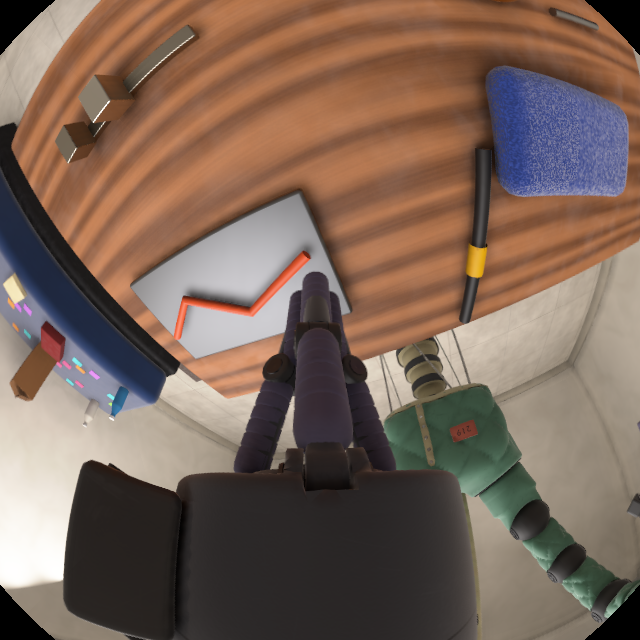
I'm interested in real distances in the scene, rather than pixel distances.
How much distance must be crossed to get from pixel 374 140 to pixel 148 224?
258mm

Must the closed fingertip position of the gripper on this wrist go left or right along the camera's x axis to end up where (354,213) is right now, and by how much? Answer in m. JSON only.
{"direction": "right", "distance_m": 0.037}

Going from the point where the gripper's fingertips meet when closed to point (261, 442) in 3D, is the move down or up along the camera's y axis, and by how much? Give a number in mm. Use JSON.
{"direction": "down", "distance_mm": 53}

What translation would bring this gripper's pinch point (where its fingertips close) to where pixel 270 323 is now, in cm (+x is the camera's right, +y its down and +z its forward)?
(-6.0, 1.2, 18.2)

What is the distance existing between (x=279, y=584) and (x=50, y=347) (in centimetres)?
163.9

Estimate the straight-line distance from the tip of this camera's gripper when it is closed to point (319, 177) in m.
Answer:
0.149

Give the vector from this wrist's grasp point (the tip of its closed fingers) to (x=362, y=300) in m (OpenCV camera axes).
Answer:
(0.055, -0.016, 0.177)

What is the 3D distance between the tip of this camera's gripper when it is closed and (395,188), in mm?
166

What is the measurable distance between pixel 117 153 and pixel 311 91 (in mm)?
214

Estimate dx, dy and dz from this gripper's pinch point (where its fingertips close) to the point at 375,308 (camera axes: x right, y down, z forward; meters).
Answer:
(0.074, -0.007, 0.186)

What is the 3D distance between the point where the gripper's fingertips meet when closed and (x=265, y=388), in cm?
5.3

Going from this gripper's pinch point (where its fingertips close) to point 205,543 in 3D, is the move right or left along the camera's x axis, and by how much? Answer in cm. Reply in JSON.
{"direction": "left", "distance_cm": 1.7}

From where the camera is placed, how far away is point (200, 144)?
0.585 ft

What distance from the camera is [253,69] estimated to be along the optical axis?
0.439 ft

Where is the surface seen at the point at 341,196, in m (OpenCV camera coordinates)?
(0.021, -0.120, 0.222)

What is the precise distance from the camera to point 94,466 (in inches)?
1.05

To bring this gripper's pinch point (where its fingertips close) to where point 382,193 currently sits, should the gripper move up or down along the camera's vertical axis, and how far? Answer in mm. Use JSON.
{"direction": "up", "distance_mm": 116}

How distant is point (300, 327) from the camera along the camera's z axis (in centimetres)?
8.7

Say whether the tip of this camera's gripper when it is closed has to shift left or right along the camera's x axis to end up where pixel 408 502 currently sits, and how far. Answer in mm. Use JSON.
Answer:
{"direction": "right", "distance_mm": 18}

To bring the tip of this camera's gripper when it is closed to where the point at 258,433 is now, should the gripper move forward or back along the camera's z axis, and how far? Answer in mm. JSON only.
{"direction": "back", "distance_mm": 47}
